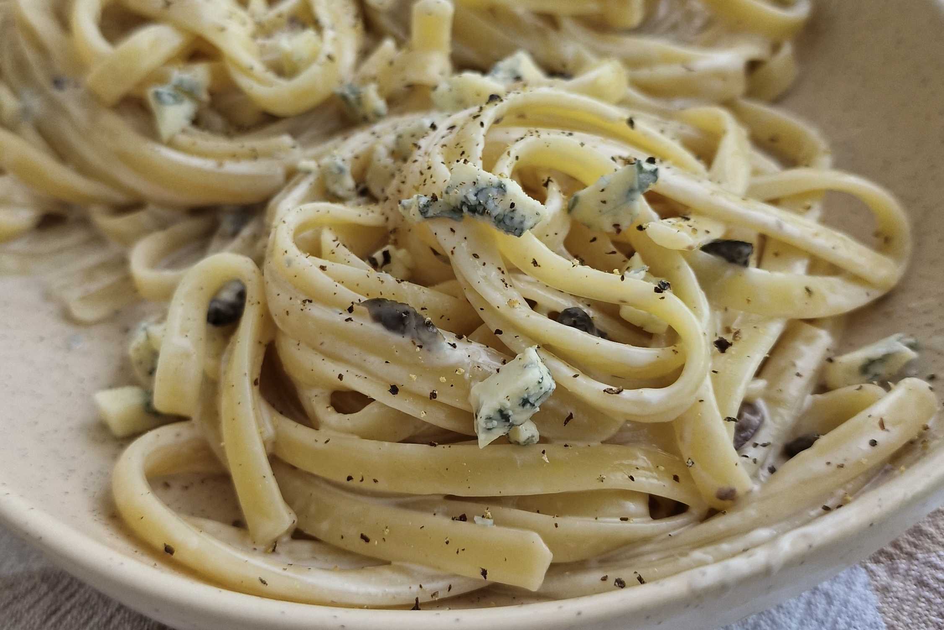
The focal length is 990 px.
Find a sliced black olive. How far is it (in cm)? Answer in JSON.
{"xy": [403, 320], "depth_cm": 17.0}
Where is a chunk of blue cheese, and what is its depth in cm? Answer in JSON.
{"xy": [478, 200], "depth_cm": 16.7}
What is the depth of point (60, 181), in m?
0.22
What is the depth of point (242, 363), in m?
0.18
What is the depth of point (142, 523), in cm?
16.9
